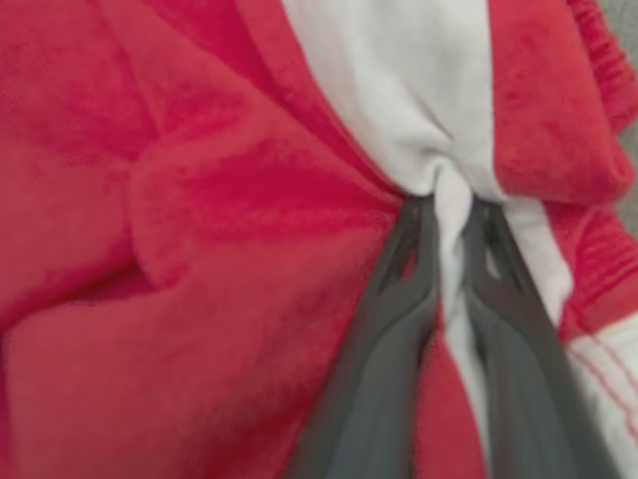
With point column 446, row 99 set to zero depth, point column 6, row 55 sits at 1.3 in.
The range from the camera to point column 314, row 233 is 3.9 in.
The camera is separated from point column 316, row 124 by 4.0 in.
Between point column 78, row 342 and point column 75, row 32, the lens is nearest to point column 78, row 342.
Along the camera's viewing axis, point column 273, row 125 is 4.0 in out.
